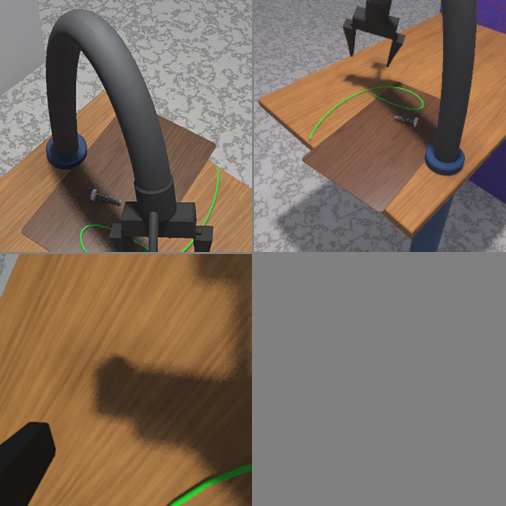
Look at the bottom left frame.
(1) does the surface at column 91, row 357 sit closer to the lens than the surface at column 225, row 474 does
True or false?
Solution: false
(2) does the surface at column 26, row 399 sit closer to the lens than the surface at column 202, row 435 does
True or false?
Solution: false
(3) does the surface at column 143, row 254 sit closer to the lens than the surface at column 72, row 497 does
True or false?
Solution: true
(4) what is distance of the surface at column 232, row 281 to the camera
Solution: Close to 152 millimetres.
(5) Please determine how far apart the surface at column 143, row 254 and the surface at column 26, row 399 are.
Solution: Roughly 141 millimetres.
